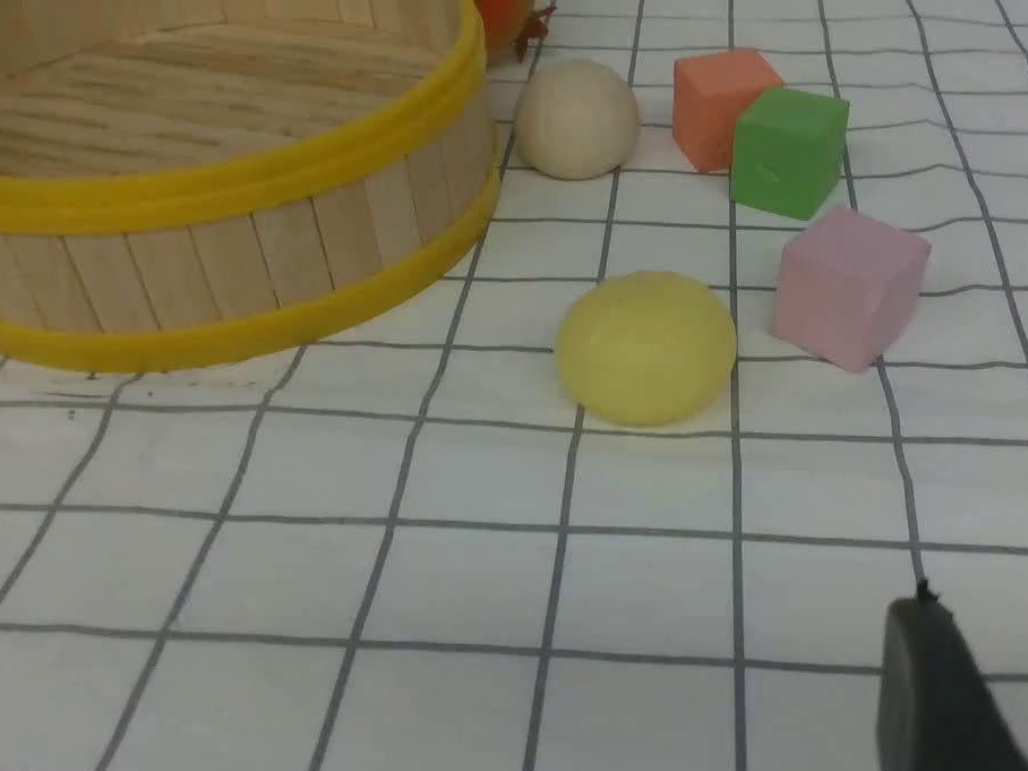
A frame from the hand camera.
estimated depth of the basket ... 298 mm.
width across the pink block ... 47 mm.
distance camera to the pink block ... 317 mm.
